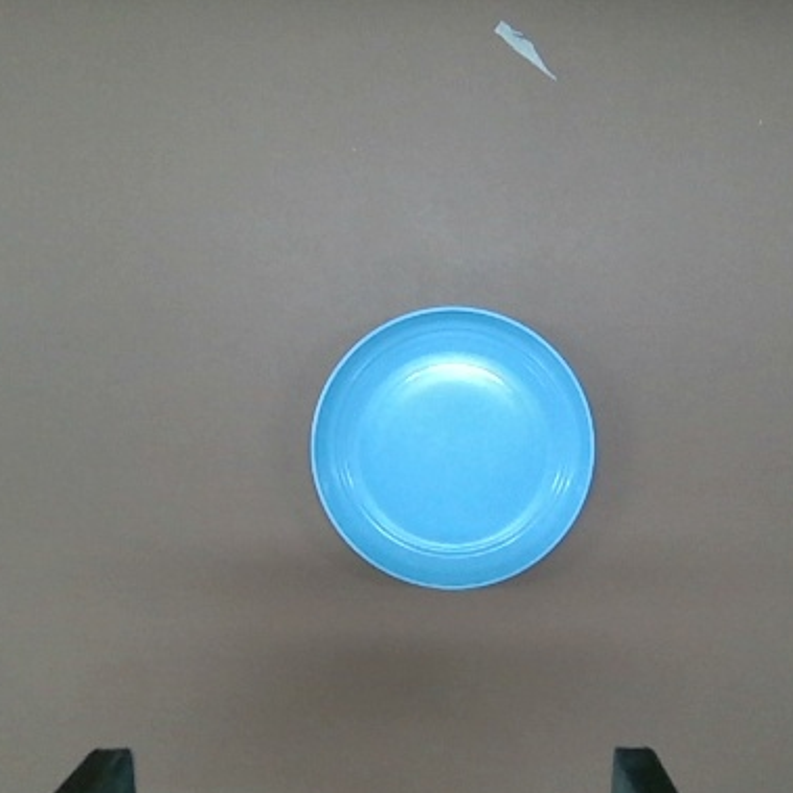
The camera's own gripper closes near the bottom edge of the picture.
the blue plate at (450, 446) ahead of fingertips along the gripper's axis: 423 millimetres
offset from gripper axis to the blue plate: Right 27 millimetres; up 36 millimetres
